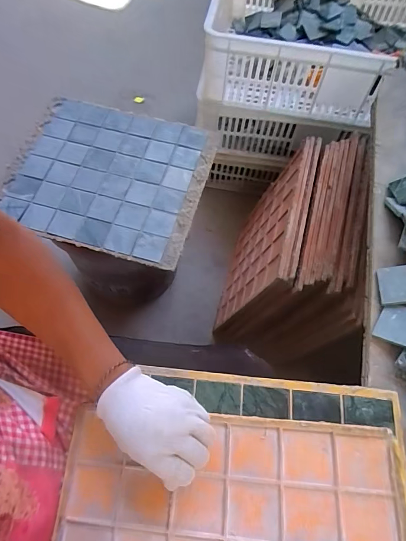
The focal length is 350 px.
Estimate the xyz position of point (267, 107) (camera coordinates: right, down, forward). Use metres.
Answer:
(0.142, -0.365, 0.863)

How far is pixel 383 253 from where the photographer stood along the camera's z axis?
0.479 m

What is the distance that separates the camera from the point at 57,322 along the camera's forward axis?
13.03 inches

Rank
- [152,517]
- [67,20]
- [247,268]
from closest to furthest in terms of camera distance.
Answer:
[152,517] < [247,268] < [67,20]

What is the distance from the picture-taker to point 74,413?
36.8 centimetres

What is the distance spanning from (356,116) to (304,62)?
17.4cm

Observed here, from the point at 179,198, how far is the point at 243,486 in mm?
484

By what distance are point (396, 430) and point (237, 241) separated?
71.3cm

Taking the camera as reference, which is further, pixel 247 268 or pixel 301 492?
pixel 247 268

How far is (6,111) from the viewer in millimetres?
1482

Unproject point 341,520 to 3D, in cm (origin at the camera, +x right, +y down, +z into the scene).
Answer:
(12.9, 23.4, 31.8)

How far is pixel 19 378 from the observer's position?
0.352 m

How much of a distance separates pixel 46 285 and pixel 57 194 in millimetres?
370

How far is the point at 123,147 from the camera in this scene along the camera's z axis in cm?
69.5

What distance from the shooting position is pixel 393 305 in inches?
17.03

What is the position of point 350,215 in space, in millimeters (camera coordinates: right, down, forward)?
(266, -96, 683)

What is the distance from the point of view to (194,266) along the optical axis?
3.322ft

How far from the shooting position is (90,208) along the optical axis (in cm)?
63.5

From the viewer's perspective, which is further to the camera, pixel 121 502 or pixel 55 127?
pixel 55 127

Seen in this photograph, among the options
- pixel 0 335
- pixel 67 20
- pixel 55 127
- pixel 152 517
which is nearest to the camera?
pixel 152 517

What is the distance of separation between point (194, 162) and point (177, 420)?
516 millimetres

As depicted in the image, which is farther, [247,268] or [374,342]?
[247,268]

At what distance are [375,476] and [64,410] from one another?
0.321 m
